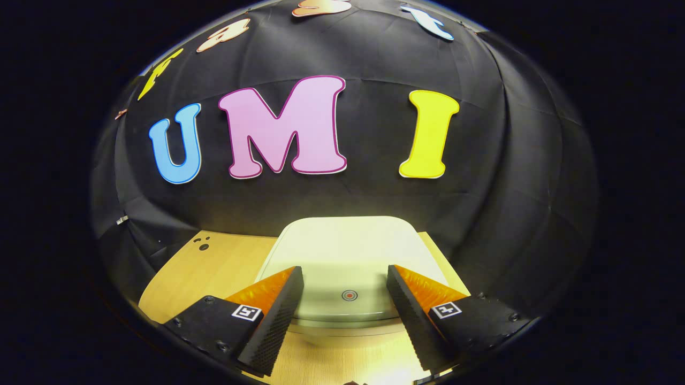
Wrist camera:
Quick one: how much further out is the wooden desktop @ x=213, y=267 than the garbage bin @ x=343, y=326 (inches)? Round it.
about 14 inches
